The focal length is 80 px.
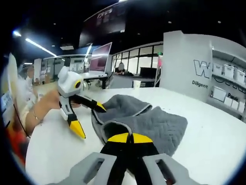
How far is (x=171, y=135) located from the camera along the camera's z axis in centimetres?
16.7

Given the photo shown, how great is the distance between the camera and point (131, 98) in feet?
1.18

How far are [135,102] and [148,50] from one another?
4.26 meters

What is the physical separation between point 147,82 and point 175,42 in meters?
1.80

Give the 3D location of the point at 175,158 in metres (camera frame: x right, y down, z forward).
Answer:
(0.120, 0.152, 0.116)

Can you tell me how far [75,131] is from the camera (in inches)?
6.33

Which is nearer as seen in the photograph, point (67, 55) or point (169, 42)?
point (169, 42)

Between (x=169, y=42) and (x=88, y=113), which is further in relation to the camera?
(x=169, y=42)

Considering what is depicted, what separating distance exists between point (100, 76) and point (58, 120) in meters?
0.39

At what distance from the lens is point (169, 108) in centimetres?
39.3

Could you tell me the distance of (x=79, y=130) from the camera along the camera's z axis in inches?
6.28

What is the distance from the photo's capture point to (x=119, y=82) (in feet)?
9.03

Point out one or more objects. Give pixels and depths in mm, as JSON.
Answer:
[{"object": "towel", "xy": [158, 123], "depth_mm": 210}, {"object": "screen", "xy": [99, 57], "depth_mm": 639}]

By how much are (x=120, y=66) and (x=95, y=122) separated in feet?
10.72

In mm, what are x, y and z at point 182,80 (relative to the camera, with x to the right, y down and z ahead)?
(1822, -400, 2037)

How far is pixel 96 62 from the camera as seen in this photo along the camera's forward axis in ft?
2.19

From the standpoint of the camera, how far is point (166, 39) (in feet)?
7.17
